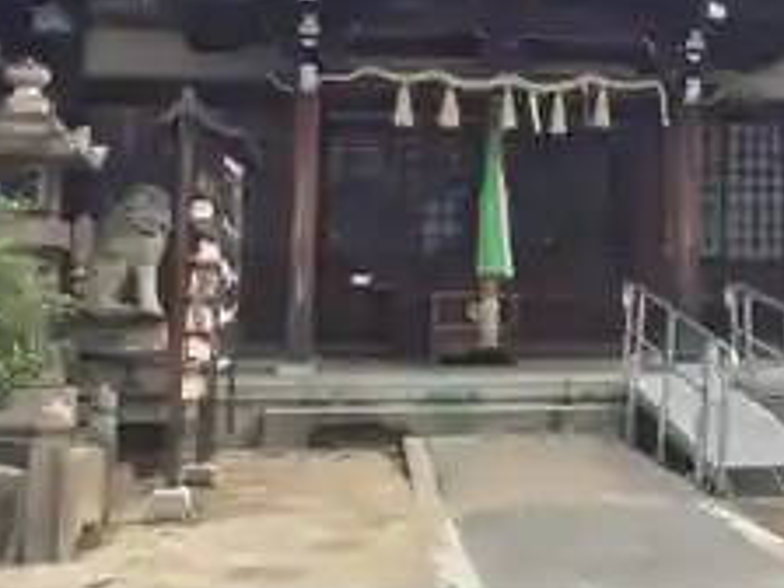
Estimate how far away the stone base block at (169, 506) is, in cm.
1127.3
